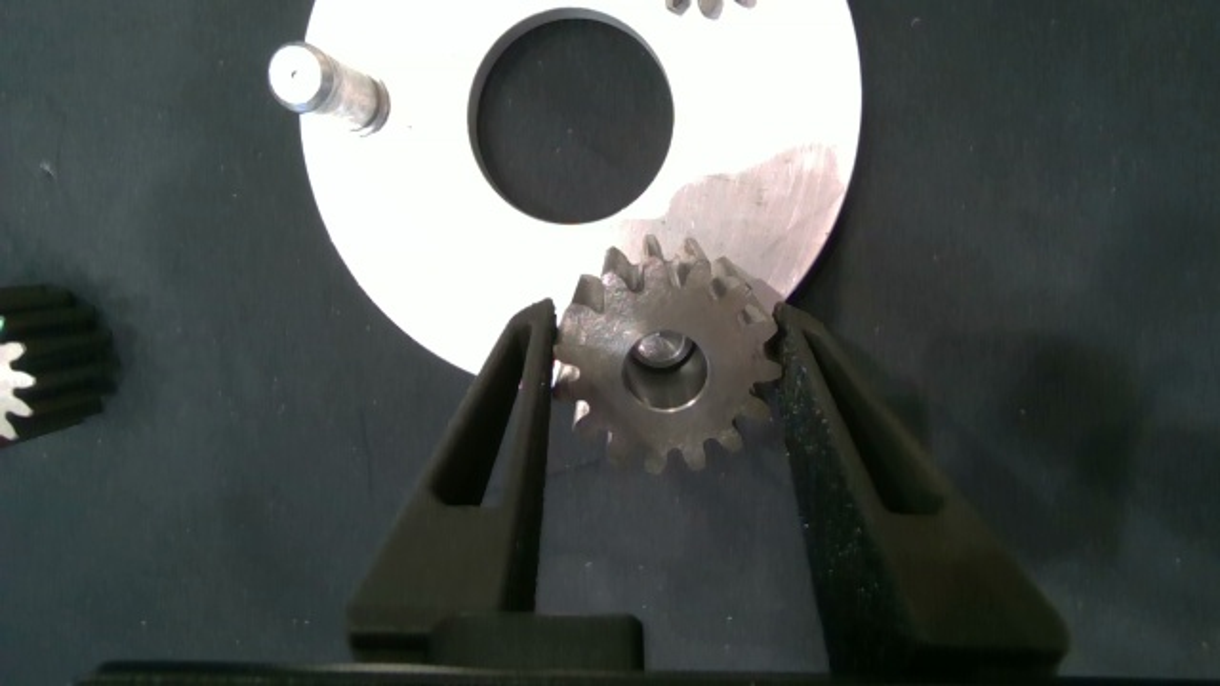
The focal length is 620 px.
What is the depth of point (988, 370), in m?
0.160
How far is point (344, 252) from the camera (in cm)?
15.9
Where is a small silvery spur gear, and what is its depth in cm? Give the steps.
Pixel: (668, 326)
Edge pixels: (668, 260), (668, 456)
Size in the image = 456 - 260 = 196 px
Actual size ≈ 3.6 cm
Distance from the camera = focal length · actual size / size in the image = 620 · 3.6 / 196 = 11.4 cm
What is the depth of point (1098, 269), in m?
0.153
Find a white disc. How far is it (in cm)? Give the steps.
Pixel: (450, 258)
Edge pixels: (313, 186), (845, 186)
Size in the image = 845 - 313 = 532 px
Actual size ≈ 13.1 cm
Distance from the camera = focal length · actual size / size in the image = 620 · 13.1 / 532 = 15.3 cm
